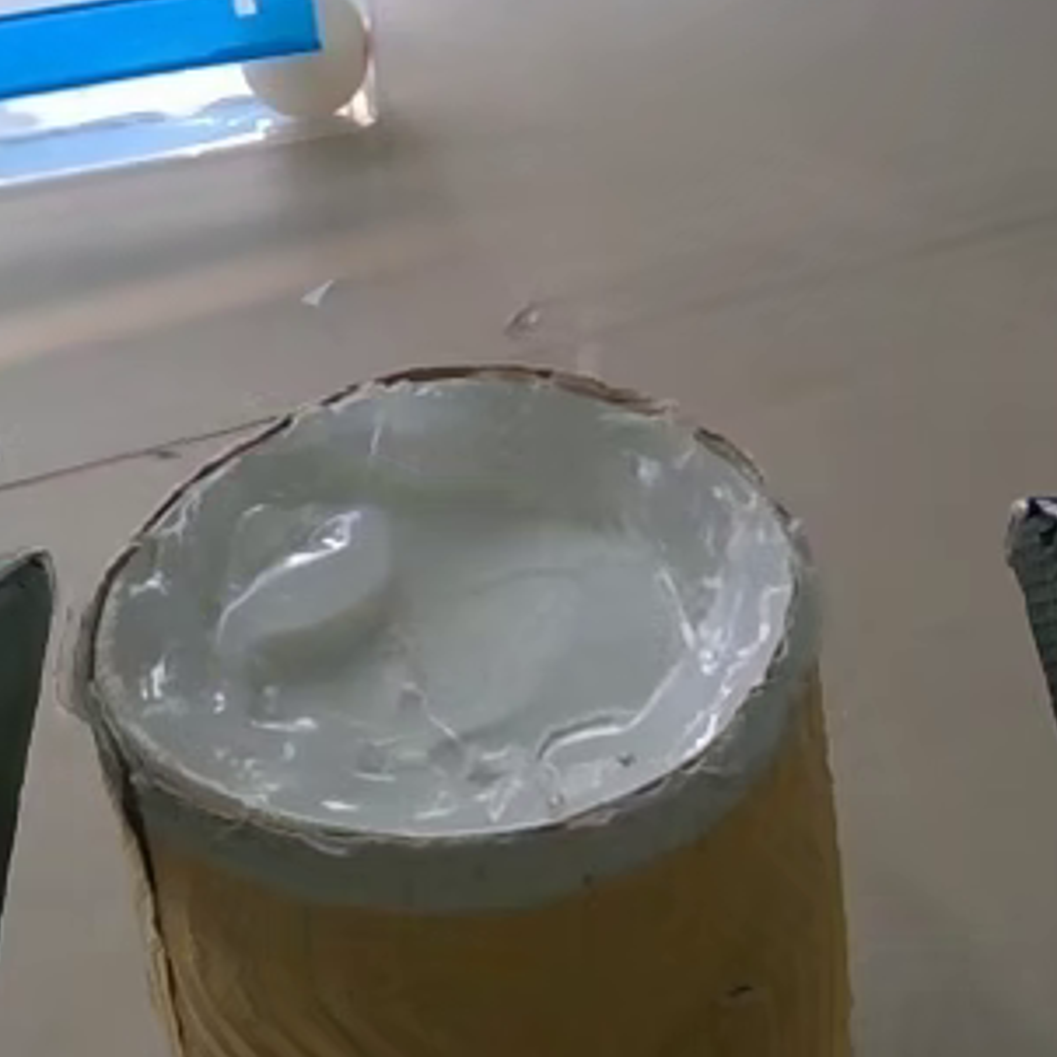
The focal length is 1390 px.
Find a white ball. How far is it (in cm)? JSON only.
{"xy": [306, 85], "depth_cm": 39.4}
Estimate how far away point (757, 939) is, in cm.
9.3
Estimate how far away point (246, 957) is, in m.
0.09
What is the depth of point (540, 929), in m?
0.08
